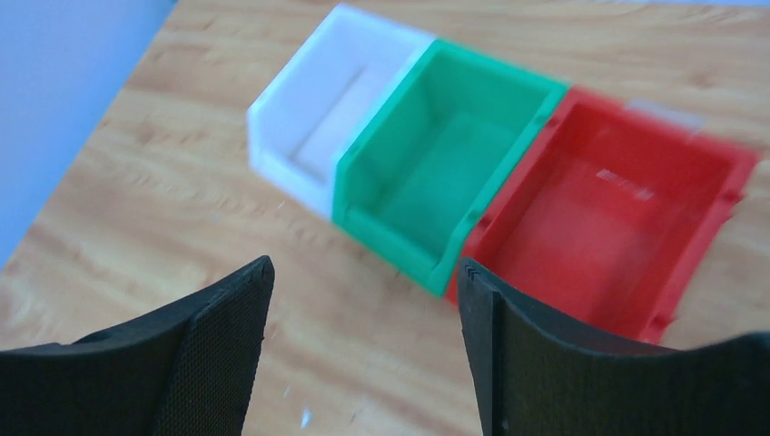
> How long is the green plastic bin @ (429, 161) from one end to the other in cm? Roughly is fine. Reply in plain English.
At full length, the green plastic bin @ (429, 161) measures close to 18 centimetres.
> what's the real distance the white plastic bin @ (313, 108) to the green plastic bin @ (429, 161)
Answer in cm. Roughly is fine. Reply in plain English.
The green plastic bin @ (429, 161) lies at a distance from the white plastic bin @ (313, 108) of about 14 centimetres.
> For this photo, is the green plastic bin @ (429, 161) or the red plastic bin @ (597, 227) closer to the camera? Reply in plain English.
Of the two, the green plastic bin @ (429, 161) and the red plastic bin @ (597, 227), the one nearest the camera is the red plastic bin.
